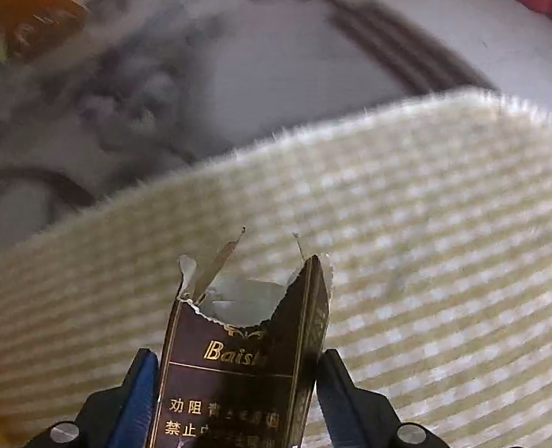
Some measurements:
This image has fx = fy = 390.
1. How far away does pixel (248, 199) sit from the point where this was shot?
18.8 centimeters
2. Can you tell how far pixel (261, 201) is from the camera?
18.6 centimeters
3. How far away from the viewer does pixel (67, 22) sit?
42.2 centimeters
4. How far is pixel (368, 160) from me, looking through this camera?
18.6 centimeters
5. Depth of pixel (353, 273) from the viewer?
15.8 centimeters
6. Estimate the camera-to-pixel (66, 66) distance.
33.7 centimeters
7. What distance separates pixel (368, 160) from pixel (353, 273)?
6.1 centimeters
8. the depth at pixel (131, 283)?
17.7 centimeters
